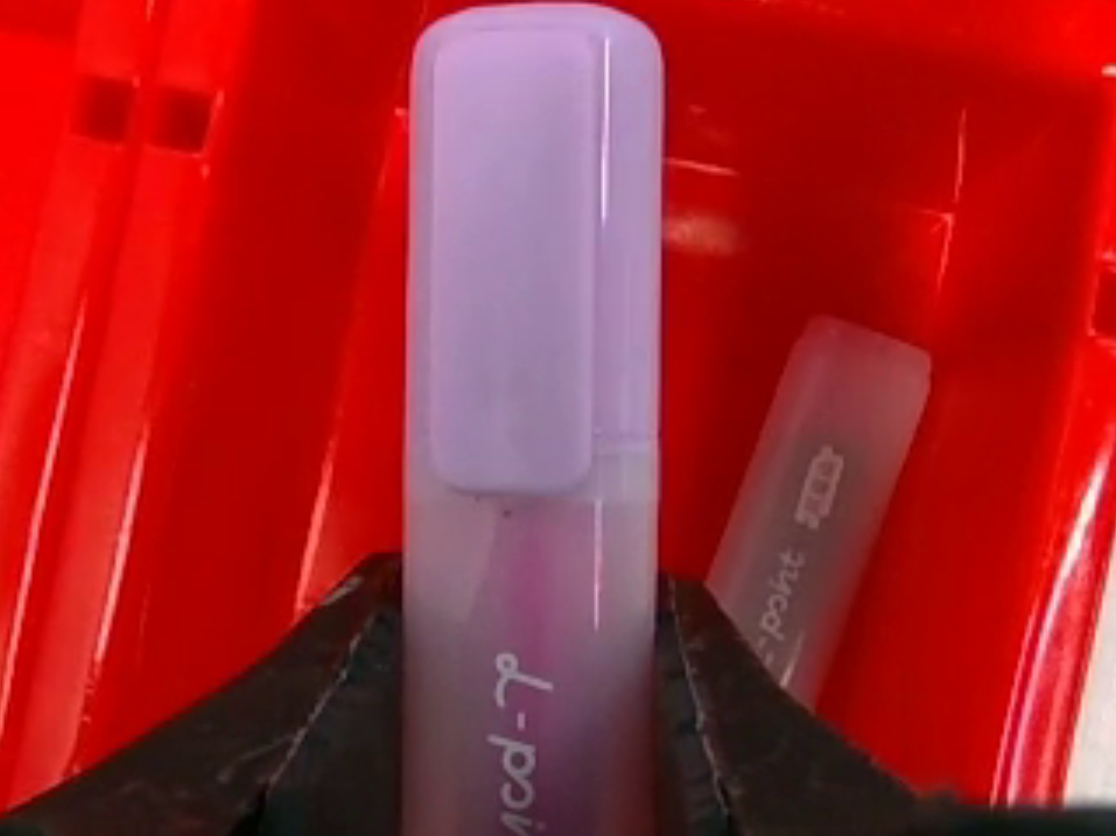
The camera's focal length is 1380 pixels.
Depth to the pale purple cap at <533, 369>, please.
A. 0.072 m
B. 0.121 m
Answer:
B
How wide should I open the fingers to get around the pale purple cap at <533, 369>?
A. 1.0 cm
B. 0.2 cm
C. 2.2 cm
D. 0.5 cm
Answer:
C
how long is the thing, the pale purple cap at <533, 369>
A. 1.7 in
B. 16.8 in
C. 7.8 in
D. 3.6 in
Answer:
A
